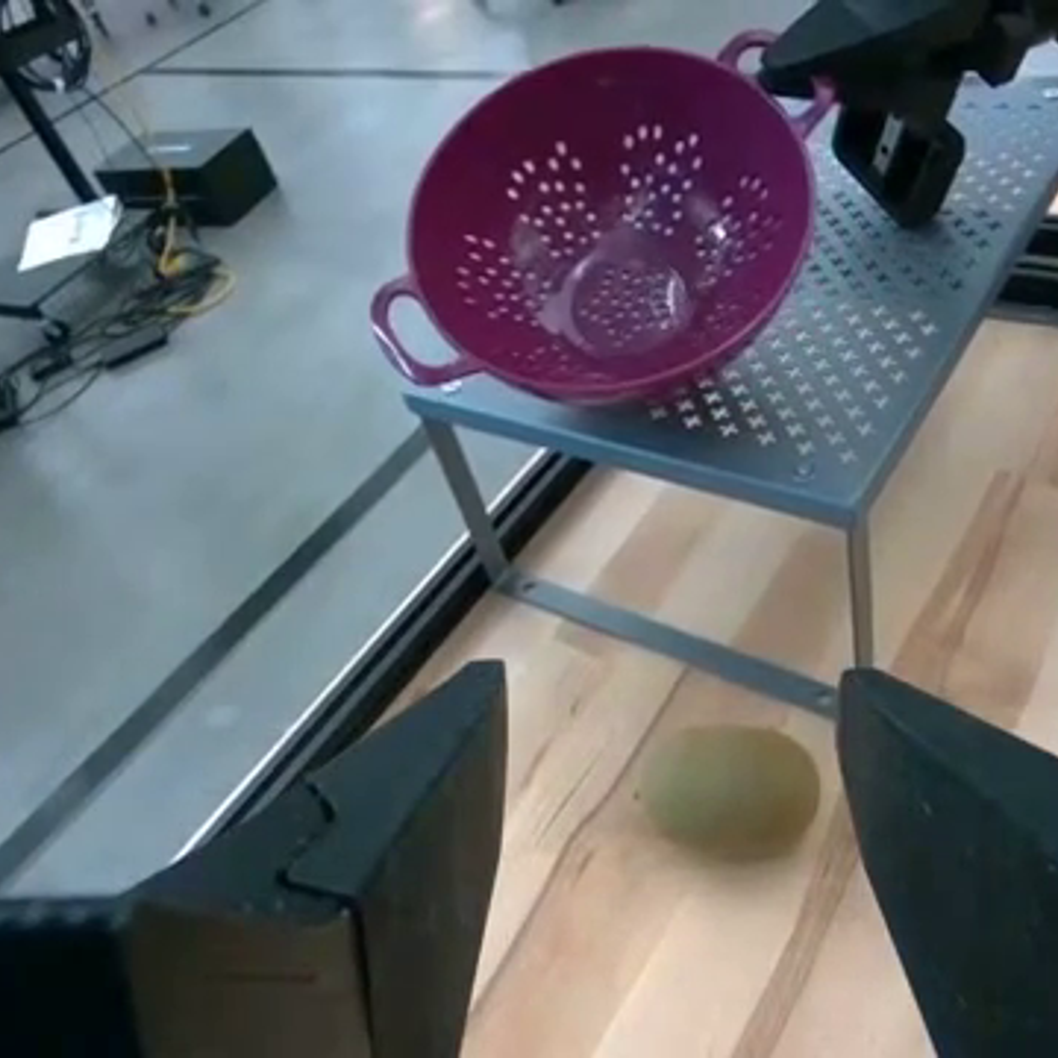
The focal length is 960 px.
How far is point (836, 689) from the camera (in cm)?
42.8
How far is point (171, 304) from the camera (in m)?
2.857
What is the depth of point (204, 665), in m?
1.776
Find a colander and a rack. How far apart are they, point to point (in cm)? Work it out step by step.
Colander: pixel (612, 218), depth ≈ 39.9 cm
Rack: pixel (933, 324), depth ≈ 37.9 cm
Gap across the image ≈ 13.6 cm
Depth gap = 39.9 − 37.9 = 2.0 cm
Distance = √(gap across the image² + depth gap²) = √(13.6² + 2.0²) = 13.7 cm
